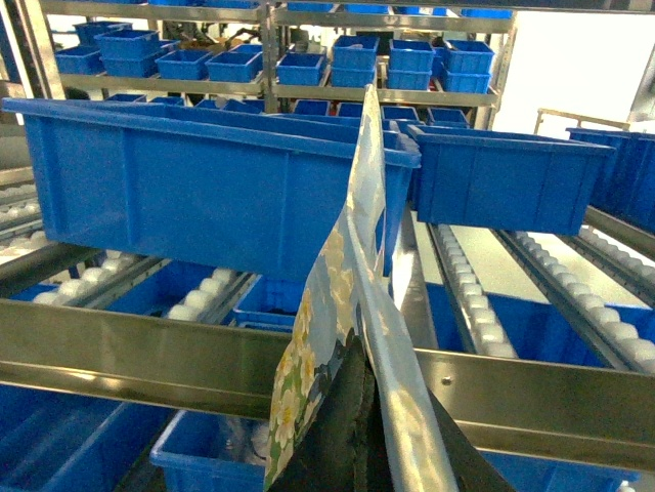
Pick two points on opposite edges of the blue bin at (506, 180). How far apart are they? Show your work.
Physical size ≈ 32.2 cm
Edge pixels: (418, 173), (591, 188)
Size in pixels = √((591 - 418)² + (188 - 173)²) = 174 px
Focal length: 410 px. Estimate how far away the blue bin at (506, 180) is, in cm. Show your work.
Distance from the camera = focal length · physical size / size in pixels = 410 · 32.2 / 174 = 75.9 cm
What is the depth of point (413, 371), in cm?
7.9
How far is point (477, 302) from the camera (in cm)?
49.6
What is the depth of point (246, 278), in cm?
53.6
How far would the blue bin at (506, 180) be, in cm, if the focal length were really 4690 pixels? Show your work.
Distance from the camera = focal length · physical size / size in pixels = 4690 · 32.2 / 174 = 867.9 cm
